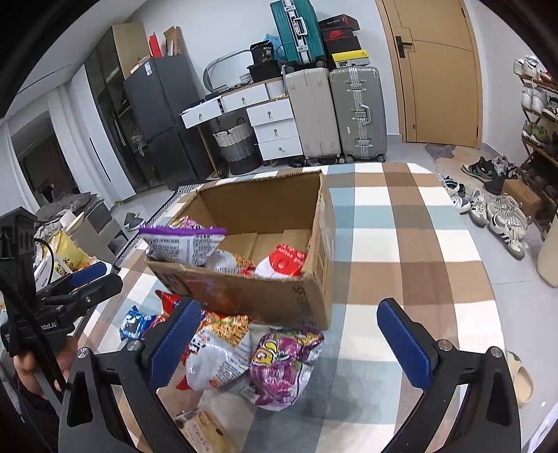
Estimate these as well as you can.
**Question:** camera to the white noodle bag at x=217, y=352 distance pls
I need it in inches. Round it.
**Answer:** Approx. 6 inches

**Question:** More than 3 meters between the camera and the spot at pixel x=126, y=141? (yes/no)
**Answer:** No

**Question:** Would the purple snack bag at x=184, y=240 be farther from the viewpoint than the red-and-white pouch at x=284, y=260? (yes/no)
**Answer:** No

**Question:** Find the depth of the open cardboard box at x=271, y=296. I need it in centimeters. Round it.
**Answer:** Approx. 17 centimeters

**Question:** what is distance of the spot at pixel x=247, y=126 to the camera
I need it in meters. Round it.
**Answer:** Approx. 1.63 meters

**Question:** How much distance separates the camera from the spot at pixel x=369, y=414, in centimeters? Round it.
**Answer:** Approx. 13 centimeters

